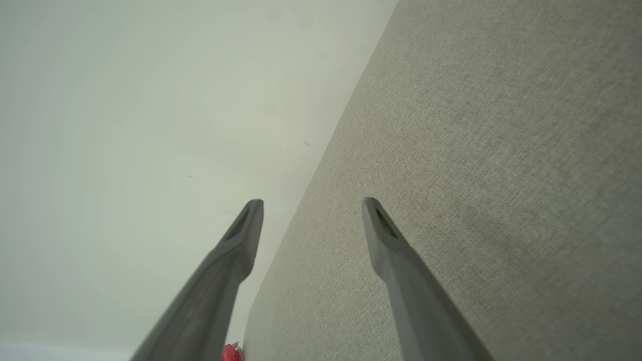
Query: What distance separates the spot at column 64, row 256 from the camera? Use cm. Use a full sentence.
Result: Looking through the camera, the spot at column 64, row 256 is about 72.2 centimetres away.
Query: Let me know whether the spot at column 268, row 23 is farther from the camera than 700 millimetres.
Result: No.
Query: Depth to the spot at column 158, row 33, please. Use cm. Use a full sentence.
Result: The spot at column 158, row 33 has a depth from the camera of 45.6 centimetres.
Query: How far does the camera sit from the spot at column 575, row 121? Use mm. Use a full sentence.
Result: Looking through the camera, the spot at column 575, row 121 is about 111 millimetres away.
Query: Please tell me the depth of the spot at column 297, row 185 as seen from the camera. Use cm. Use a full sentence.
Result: In this image, the depth of the spot at column 297, row 185 is roughly 67.2 centimetres.
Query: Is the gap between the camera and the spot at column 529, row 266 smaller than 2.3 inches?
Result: No.
